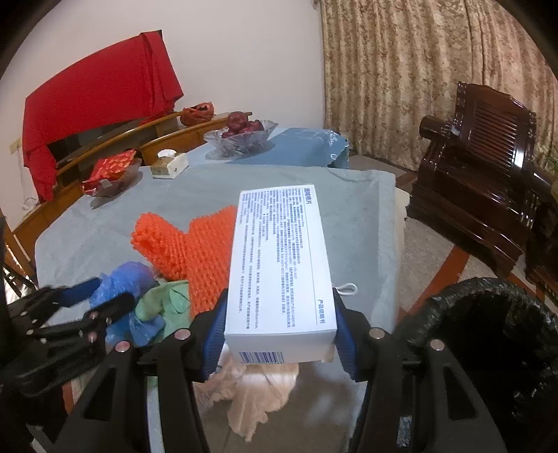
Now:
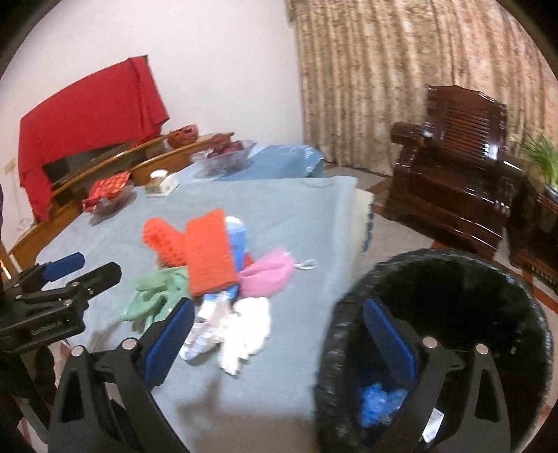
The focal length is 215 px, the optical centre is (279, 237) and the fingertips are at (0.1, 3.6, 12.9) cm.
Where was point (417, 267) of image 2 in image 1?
[469, 301]
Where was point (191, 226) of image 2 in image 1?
[195, 226]
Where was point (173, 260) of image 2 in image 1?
[171, 271]
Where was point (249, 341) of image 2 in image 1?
[268, 402]
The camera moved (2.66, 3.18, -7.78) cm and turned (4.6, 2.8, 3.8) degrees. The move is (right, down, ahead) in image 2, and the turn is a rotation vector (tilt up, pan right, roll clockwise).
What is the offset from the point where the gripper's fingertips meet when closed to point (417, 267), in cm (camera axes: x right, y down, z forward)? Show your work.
Same point in image 1: (469, 301)
Lens distortion: too large to triangulate
Estimated depth ~ 24.8 cm
Right of the camera ~ 18.9 cm
Down from the camera ~ 4.2 cm
From the fingertips = (right, down, depth) - fingertips = (18.9, 4.2, 24.8) - (0.1, 3.6, 12.9) = (18.8, 0.6, 11.9) cm
Between the fingers? no
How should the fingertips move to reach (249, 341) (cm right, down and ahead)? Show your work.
Same point in image 1: (268, 402)
Lens distortion: too large to triangulate
Estimated depth ~ 19.6 cm
Right of the camera ~ -3.0 cm
Down from the camera ~ 10.4 cm
From the fingertips = (right, down, depth) - fingertips = (-3.0, 10.4, 19.6) - (0.1, 3.6, 12.9) = (-3.1, 6.8, 6.7) cm
Between the fingers? no
